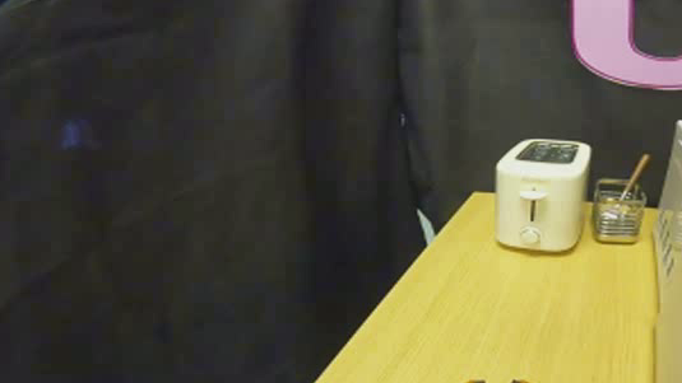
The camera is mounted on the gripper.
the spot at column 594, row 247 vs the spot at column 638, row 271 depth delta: 8.4 cm.
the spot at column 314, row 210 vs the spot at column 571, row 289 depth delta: 26.0 cm.
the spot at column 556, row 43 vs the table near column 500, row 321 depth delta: 18.1 cm.
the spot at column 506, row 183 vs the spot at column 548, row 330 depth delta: 13.4 cm.
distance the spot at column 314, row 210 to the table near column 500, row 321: 38.8 cm.
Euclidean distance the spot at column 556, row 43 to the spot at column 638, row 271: 47.2 cm.
